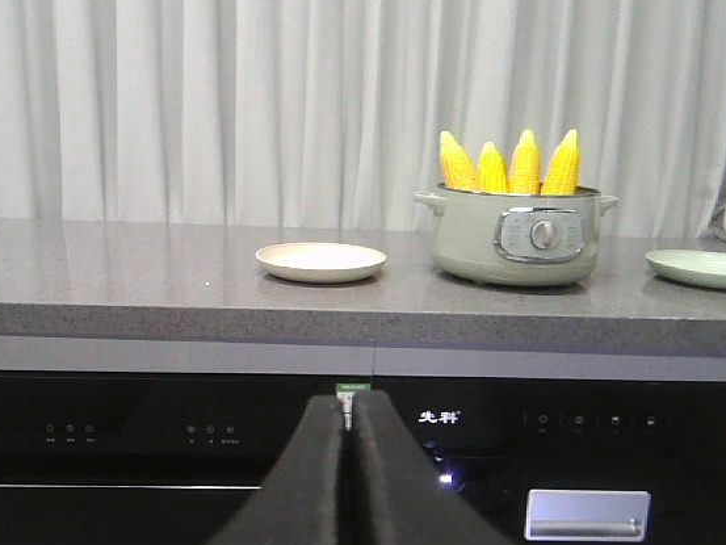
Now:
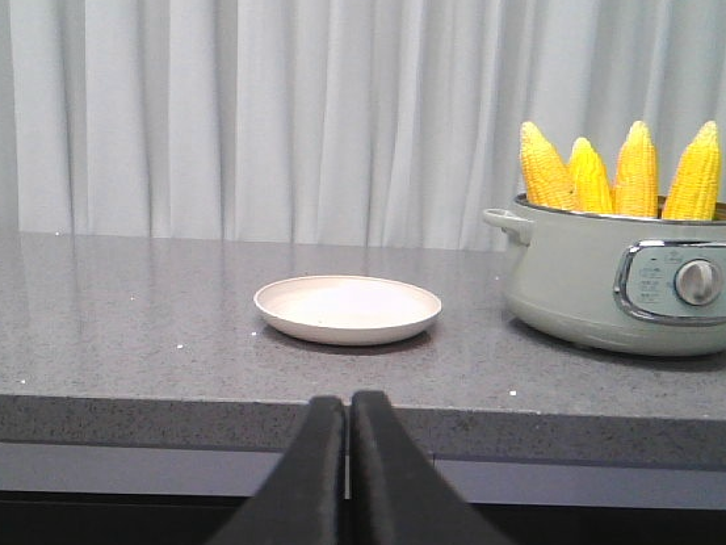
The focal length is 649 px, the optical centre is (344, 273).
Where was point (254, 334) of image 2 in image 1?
[256, 278]
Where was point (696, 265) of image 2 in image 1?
[543, 223]
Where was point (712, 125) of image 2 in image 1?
[574, 132]
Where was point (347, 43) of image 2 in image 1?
[321, 69]
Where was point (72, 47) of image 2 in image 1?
[106, 73]
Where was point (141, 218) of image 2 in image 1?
[160, 207]
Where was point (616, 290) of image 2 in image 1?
[495, 242]
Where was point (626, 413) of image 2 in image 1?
[492, 313]
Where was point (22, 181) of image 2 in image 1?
[66, 179]
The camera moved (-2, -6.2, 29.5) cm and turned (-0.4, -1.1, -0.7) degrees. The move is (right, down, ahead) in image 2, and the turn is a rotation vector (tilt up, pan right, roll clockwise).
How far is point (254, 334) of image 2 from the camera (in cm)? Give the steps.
In image 1: (256, 278)
Lens distortion: small
Corrected for the turn = (256, 278) rotated by (0.4, 1.1, 0.7) degrees = (269, 272)
Parallax in y = 272 - 334 = -62 px
Pixels from centre = 272 - 273 = -1 px
Depth = (focal length · move down - pixels from centre · move ahead) / parallax = (649 · (-6.2) - (-1) · 29.5) / (-62) = (-4023.8 - (-29.5)) / (-62) = -3994.3 / (-62) = 64.4 cm
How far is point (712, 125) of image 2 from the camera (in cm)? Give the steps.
In image 1: (574, 132)
Lens distortion: small
Corrected for the turn = (574, 132) rotated by (0.4, 1.1, 0.7) degrees = (590, 129)
Parallax in x = 590 - 712 = -122 px
Pixels from centre = 590 - 344 = 246 px
Depth = (focal length · move right - pixels from centre · move ahead) / parallax = (649 · (-2) - 246 · 29.5) / (-122) = (-1298 - 7257) / (-122) = -8555 / (-122) = 70.1 cm
